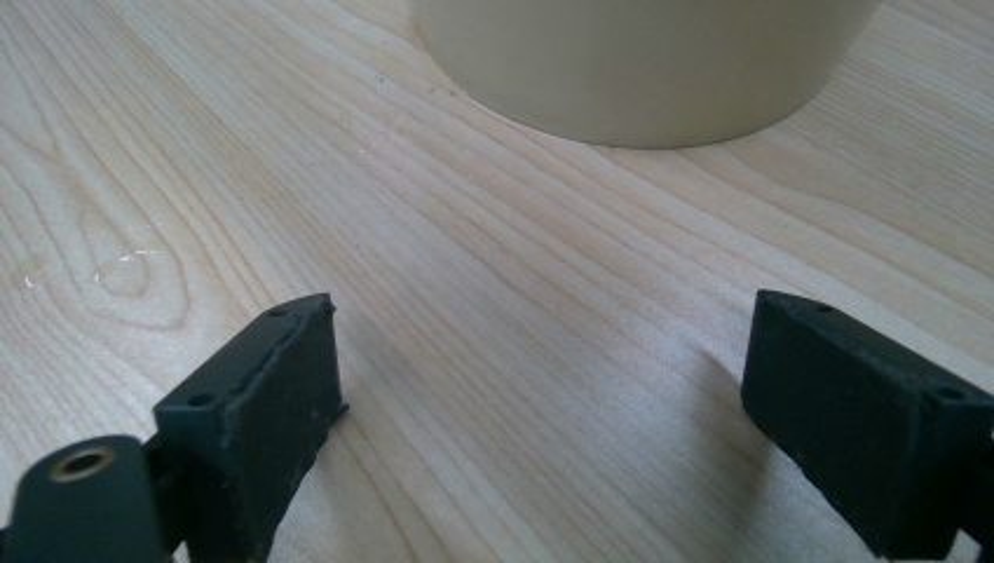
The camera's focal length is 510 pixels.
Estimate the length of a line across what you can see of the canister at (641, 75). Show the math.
Actual size ≈ 10.3 cm
Edges: (448, 75), (831, 75)
Apparent size = 831 - 448 = 383 px
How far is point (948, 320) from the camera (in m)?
0.110
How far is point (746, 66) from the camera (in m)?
0.116
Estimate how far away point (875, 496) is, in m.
0.062
